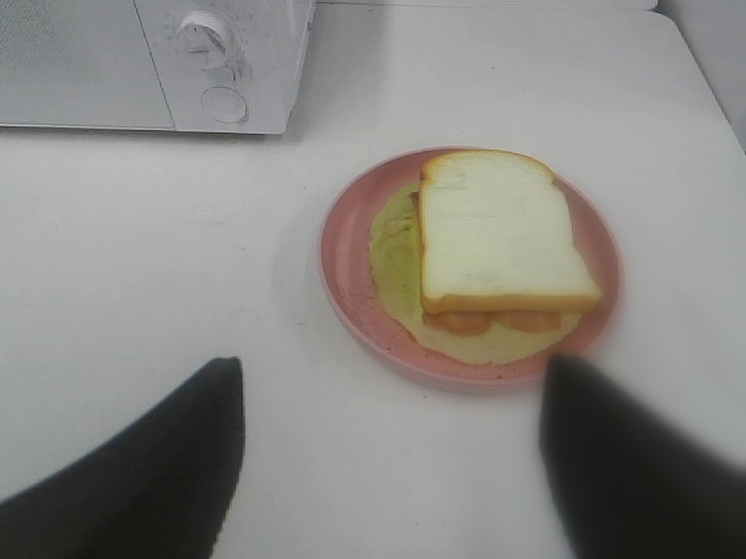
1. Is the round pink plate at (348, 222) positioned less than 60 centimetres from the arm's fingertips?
Yes.
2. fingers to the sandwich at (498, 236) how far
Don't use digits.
Twenty-nine centimetres.
